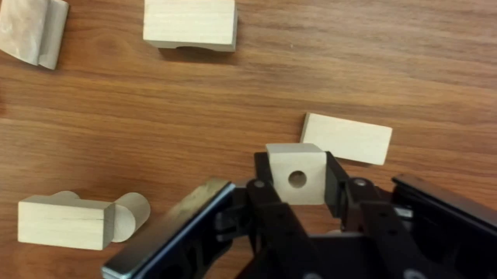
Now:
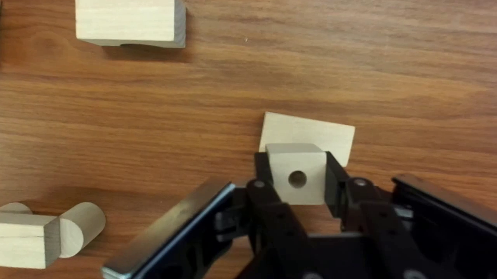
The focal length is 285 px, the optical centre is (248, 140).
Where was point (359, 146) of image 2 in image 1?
[393, 147]
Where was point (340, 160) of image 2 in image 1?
[374, 160]
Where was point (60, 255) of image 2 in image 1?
[113, 239]
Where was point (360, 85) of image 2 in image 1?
[396, 91]
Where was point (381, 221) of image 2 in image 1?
on the gripper
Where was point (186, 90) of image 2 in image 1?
[234, 90]
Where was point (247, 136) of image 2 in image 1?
[288, 134]
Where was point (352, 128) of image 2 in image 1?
[390, 129]
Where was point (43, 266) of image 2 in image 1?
[100, 248]
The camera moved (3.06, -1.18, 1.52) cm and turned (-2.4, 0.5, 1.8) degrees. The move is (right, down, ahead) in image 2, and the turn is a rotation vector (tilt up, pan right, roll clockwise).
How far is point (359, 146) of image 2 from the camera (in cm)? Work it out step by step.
Match in image 1: (393, 147)
Lens distortion: small
Without the rotation = (393, 147) rotated by (2.4, -0.5, -1.8) degrees = (390, 131)
Shift in x = 390 - 359 = 31 px
Pixels from centre = 390 - 248 = 142 px
Depth = (focal length * move right - pixels from centre * move ahead) / shift = (285 * 3.06 - 142 * 1.52) / 31 = (872.1 - 215.84) / 31 = 656.26 / 31 = 21.2 cm
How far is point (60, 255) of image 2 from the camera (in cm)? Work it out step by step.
Match in image 1: (113, 239)
Lens distortion: small
Without the rotation = (113, 239) rotated by (2.4, -0.5, -1.8) degrees = (115, 230)
Shift in x = 115 - 60 = 55 px
Pixels from centre = 115 - 248 = -133 px
Depth = (focal length * move right - pixels from centre * move ahead) / shift = (285 * 3.06 - (-133) * 1.52) / 55 = (872.1 - (-202.16)) / 55 = 1074.26 / 55 = 19.5 cm
